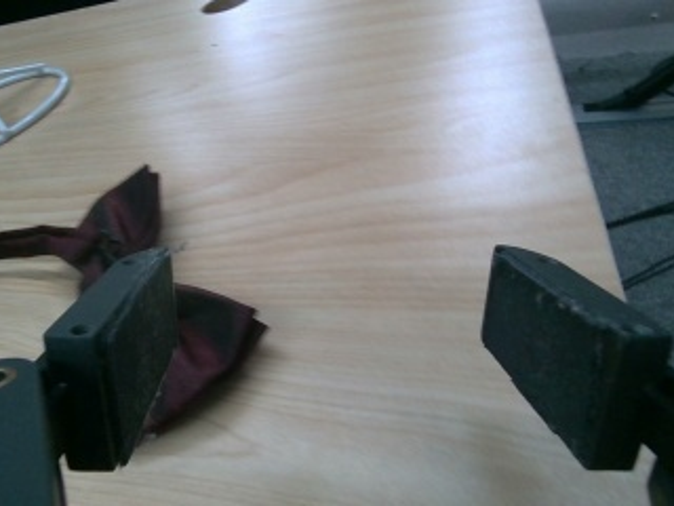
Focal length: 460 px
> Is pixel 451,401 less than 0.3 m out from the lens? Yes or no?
Yes.
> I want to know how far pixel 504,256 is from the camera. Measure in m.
It's roughly 0.097 m from the lens.
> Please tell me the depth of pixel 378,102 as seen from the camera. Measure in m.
That's 0.244 m.
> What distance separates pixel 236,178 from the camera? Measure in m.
That's 0.223 m.
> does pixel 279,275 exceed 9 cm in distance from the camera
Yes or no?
Yes.
